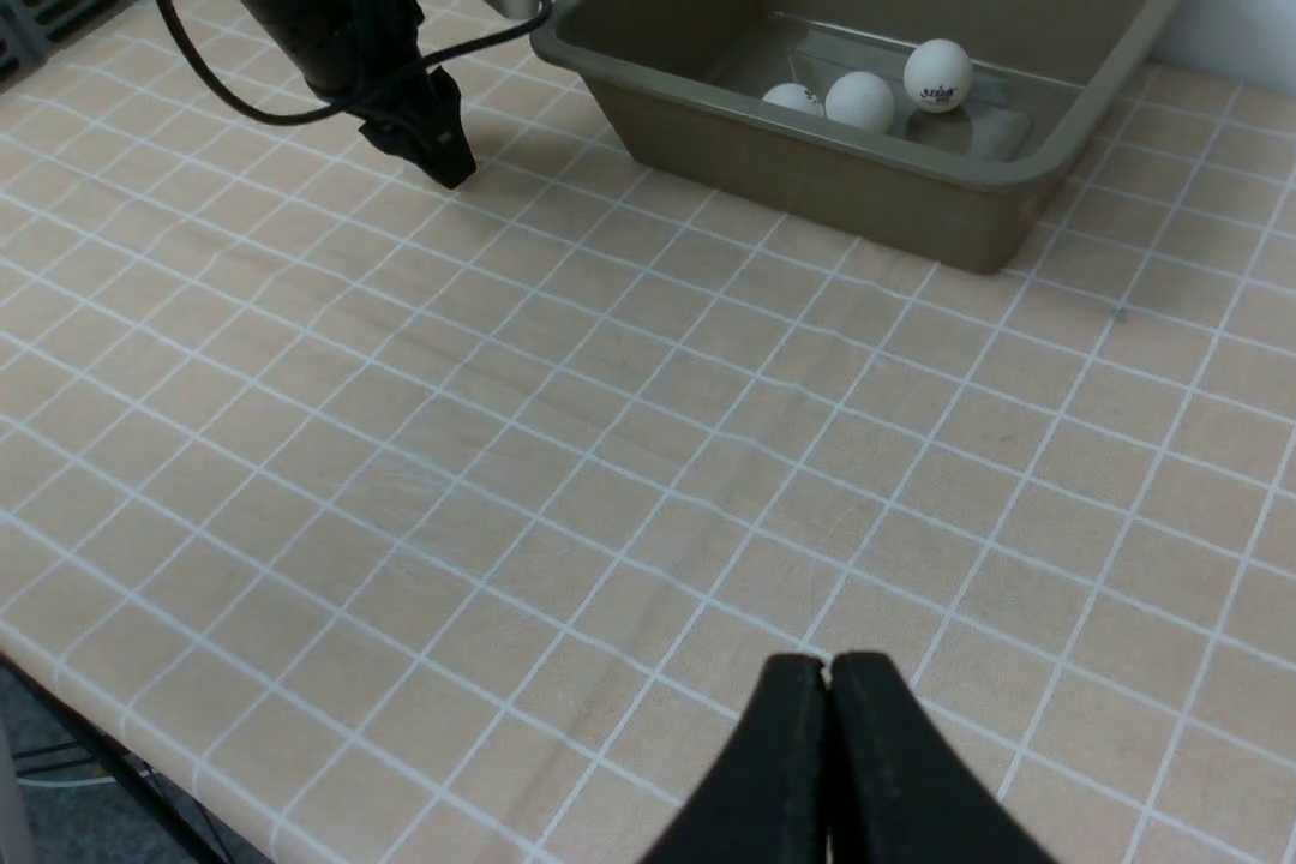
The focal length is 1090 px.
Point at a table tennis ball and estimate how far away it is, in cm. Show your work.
Pixel: (936, 76)
Endpoints: (904, 76), (972, 76)
Size in pixels = 972 - 904 = 68 px
Actual size ≈ 3.9 cm
Depth = focal length × actual size / size in pixels = 1090 × 3.9 / 68 = 62.5 cm
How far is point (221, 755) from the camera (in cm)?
44.6
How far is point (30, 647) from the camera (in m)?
0.49
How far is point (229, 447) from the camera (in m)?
0.55
